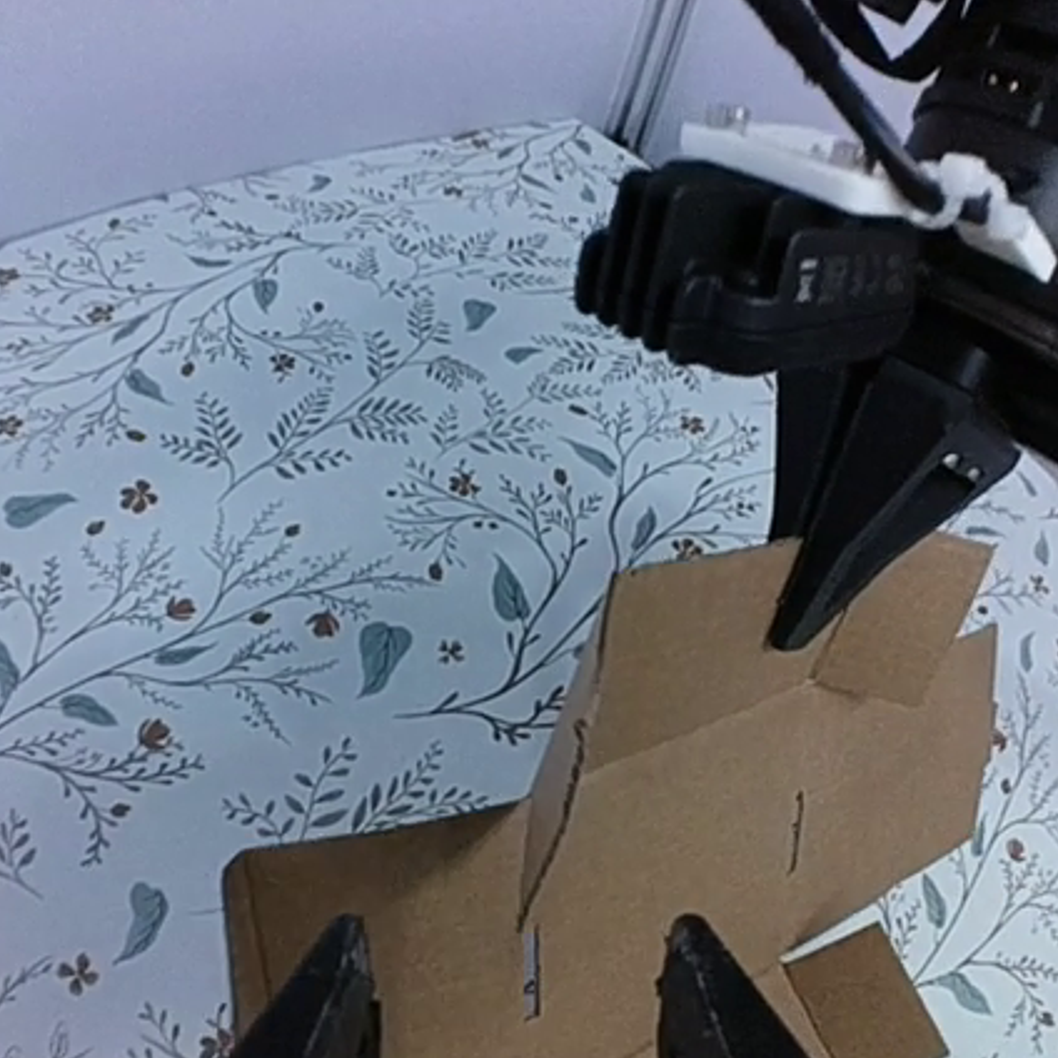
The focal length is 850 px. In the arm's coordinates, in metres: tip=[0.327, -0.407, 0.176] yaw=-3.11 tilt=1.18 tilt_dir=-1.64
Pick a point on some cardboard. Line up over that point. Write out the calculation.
Cardboard: pixel (797, 784)
Going straight down, the gripper lands at: (415, 1044)
Error right in the picture: about 0.106 m
Error up in the picture: about 0.074 m
Picture right, in the arm's axes = (cos(yaw), sin(yaw)) = (cos(-3.11), sin(-3.11)) = (-1.000, -0.032)
Picture up, in the arm's axes = (-sin(yaw), cos(yaw)) = (0.032, -1.000)
Move = error right * picture right + error up * picture up = 0.106 * (-1.000, -0.032) + 0.074 * (0.032, -1.000) = (-0.104, -0.077) m
New position = tip + move = (0.327, -0.407) + (-0.104, -0.077) = (0.223, -0.484) m
Length of the move = sqrt((-0.104)^2 + (-0.077)^2) = 0.129 m
Lined up before moving (within 0.02 m)? 0.129 >= 0.02, so no
